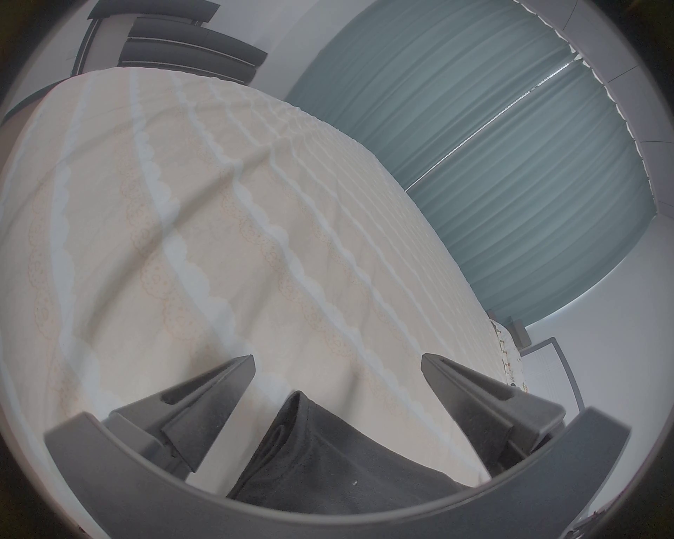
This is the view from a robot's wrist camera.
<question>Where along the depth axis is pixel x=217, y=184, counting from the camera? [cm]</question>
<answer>~13 centimetres</answer>
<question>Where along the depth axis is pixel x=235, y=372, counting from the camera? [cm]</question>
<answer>~7 centimetres</answer>
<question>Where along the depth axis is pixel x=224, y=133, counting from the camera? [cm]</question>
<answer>~17 centimetres</answer>
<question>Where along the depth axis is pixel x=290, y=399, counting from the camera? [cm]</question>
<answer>~9 centimetres</answer>
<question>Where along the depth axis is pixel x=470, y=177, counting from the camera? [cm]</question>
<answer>~110 centimetres</answer>
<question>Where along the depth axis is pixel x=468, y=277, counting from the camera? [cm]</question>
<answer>~137 centimetres</answer>
